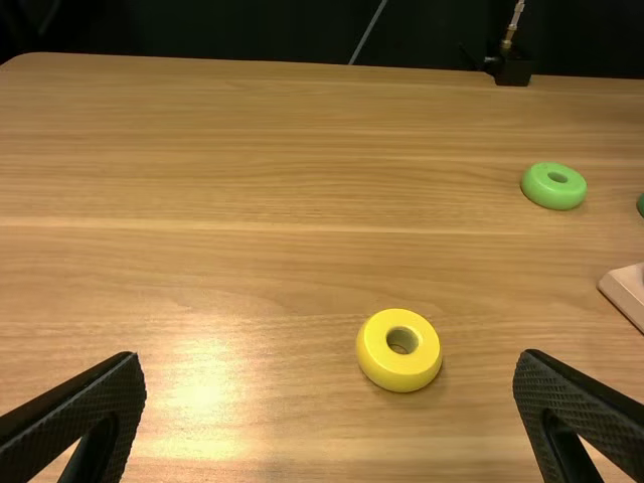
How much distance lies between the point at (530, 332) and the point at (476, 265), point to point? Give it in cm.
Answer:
~6.1 cm
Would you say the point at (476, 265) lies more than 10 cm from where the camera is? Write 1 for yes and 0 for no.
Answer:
1
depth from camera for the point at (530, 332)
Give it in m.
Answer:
0.250 m, roughly.
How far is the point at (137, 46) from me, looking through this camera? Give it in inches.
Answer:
Estimated at 23.0 in.
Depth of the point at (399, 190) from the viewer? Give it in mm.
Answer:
Around 353 mm.
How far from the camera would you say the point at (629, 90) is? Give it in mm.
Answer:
556 mm.
